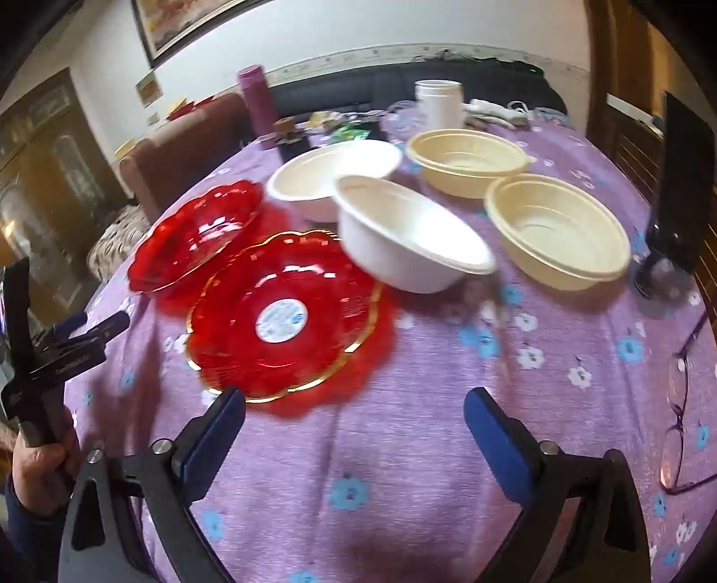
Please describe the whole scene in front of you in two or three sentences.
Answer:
I see a table with a purple flowered tablecloth, holding translucent red dishes, white bowls and cream bowls, with a stack of white cups and some clutter towards the back. A pair of glasses and a black upright object are on the right, and a hand holds a black device at the left edge. Behind the table are dark and brown seating, a pale wall with a framed picture, and a wooden door.
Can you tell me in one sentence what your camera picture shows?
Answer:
Red plates and white and cream bowls sit on a table covered with a purple floral cloth, with gripper jaws reaching in from the bottom of the view.
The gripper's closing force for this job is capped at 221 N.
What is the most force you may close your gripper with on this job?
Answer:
I may close my gripper with at most 221 N.
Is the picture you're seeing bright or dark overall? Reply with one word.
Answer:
Bright
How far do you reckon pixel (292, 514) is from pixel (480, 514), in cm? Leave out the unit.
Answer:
12.0
